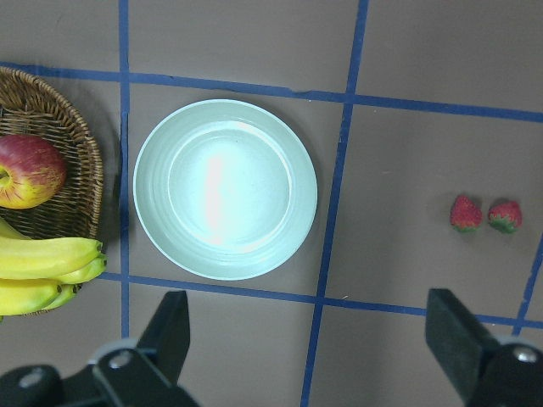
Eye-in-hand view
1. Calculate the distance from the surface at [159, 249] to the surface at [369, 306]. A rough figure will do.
10in
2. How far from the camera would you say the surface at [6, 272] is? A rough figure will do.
15in
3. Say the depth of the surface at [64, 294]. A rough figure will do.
17in
